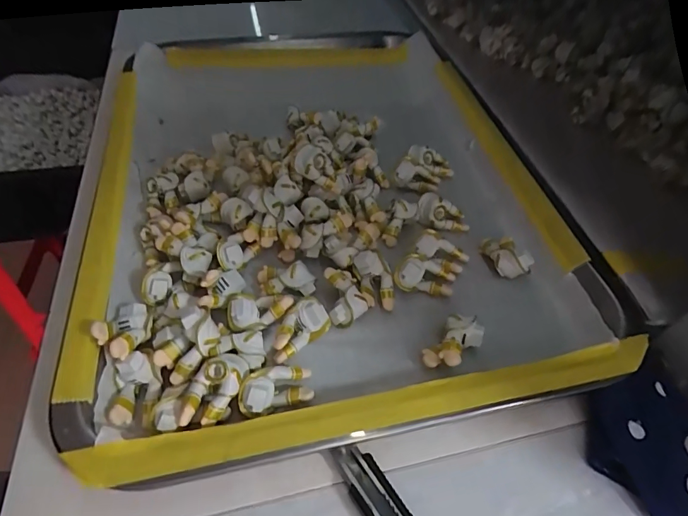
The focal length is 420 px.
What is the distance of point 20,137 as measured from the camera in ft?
2.188

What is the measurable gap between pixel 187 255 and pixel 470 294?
0.147 m

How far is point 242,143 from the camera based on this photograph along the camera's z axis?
267 mm

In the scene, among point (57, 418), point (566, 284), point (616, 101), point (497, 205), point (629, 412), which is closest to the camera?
point (57, 418)

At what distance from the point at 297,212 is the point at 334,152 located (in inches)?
2.60

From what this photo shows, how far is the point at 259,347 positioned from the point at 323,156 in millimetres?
113

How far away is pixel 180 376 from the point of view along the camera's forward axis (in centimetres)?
17.3

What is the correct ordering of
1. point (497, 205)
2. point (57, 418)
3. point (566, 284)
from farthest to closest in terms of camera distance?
point (497, 205) > point (566, 284) > point (57, 418)

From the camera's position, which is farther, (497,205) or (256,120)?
(256,120)

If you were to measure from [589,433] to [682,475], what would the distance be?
35 millimetres

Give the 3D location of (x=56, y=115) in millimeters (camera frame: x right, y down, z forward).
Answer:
(-486, -242, 708)

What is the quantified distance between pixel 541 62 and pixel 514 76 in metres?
0.023

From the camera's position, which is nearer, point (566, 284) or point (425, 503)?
point (425, 503)

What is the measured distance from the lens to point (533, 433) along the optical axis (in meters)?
0.184

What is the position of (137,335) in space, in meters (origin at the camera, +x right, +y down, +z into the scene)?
(-0.089, 0.034, 0.181)

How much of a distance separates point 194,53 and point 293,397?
0.316 m

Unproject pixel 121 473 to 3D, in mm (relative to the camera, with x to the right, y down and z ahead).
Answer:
(-79, 76, 148)

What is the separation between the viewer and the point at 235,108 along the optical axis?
33.9cm

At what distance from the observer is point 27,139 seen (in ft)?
2.184

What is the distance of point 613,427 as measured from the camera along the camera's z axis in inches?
7.01

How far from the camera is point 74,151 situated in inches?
25.92

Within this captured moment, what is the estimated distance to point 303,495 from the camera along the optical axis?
0.541ft

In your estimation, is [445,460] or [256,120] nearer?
[445,460]
